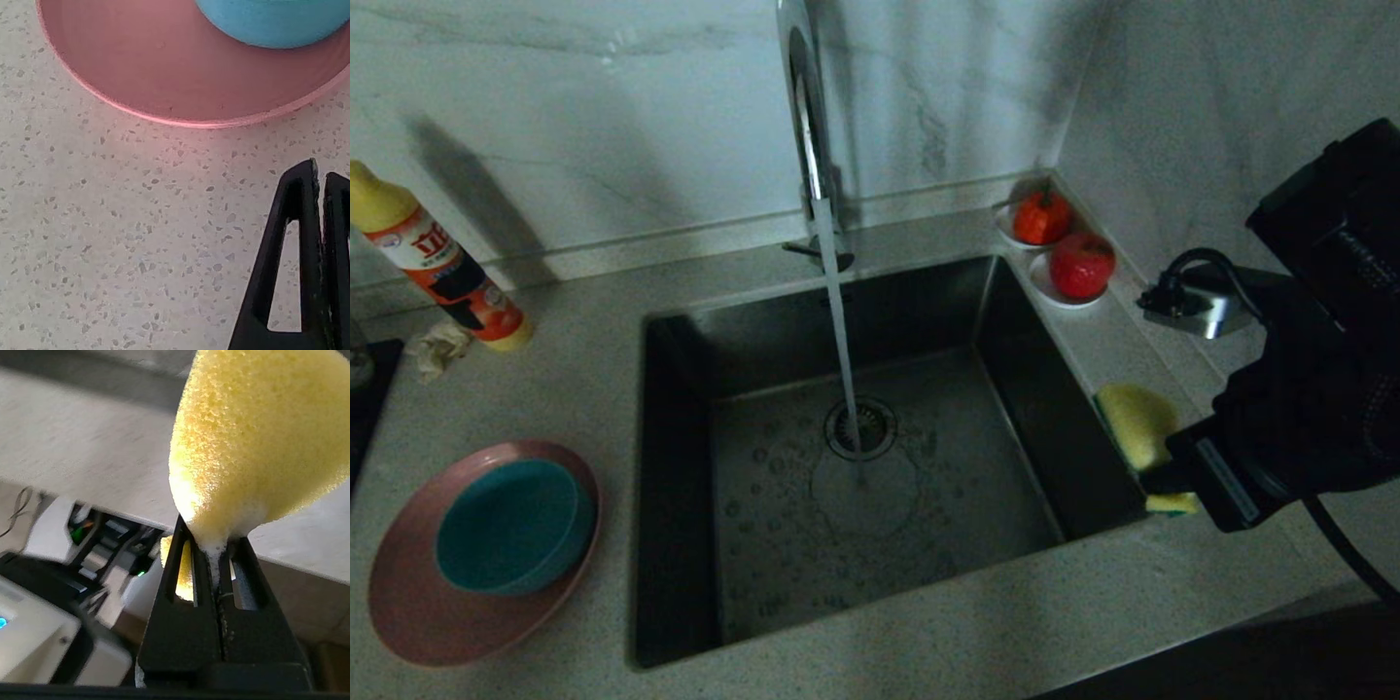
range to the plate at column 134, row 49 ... 30.6 centimetres
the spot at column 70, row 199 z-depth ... 29.1 centimetres
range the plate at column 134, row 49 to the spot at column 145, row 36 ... 1.3 centimetres
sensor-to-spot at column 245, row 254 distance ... 25.8 centimetres
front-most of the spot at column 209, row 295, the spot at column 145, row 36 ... the spot at column 209, row 295
